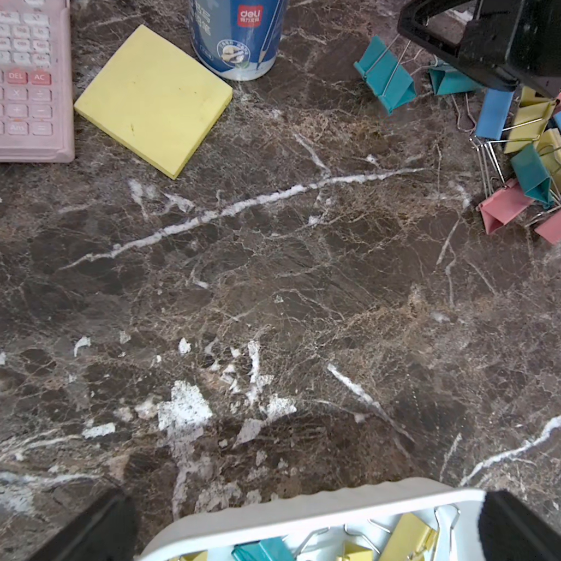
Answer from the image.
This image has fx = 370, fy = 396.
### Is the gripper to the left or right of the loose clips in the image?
left

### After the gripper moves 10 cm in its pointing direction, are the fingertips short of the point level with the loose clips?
Yes

